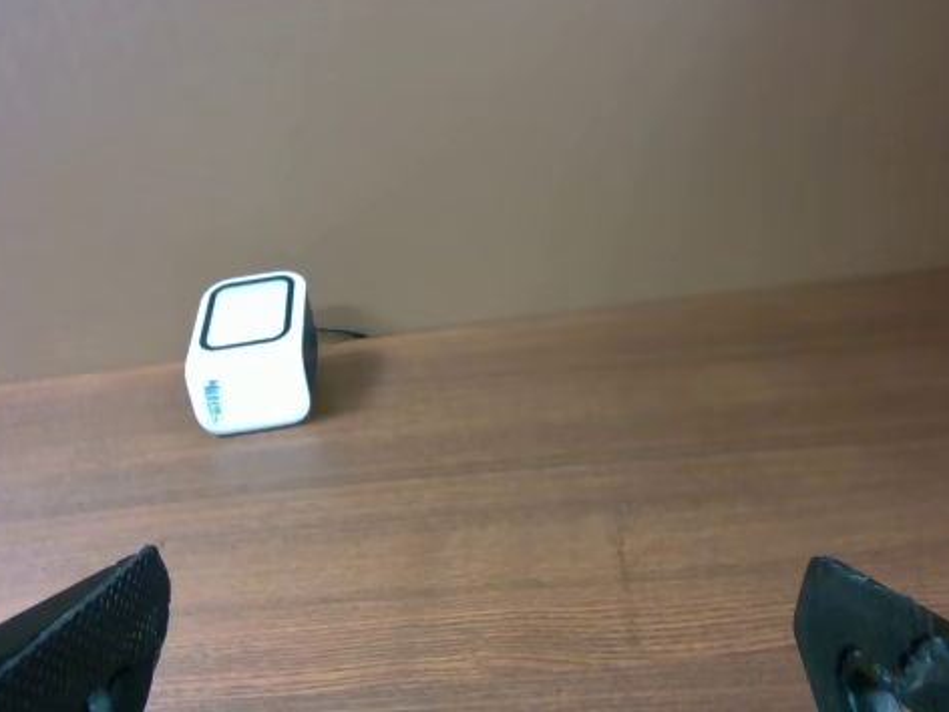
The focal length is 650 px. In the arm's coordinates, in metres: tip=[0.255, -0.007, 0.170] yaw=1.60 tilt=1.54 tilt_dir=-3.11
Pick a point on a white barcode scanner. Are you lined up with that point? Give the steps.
White barcode scanner: at (254, 346)
Spot straight below the gripper: below the picture
Offset right in the picture ≈ -0.188 m
Offset up in the picture ≈ 0.372 m
Picture right, in the arm's axes = (cos(yaw), sin(yaw)) = (cos(1.60), sin(1.60)) = (-0.029, 1.000)
Picture up, in the arm's axes = (-sin(yaw), cos(yaw)) = (-1.000, -0.029)
Move = offset right * picture right + offset up * picture up = -0.188 * (-0.029, 1.000) + 0.372 * (-1.000, -0.029) = (-0.367, -0.199) m
New position = tip + move = (0.255, -0.007) + (-0.367, -0.199) = (-0.112, -0.206) m
Distance to move = sqrt((-0.367)^2 + (-0.199)^2) = 0.417 m
Lined up (within 0.02 m)? 0.417 >= 0.02, so no
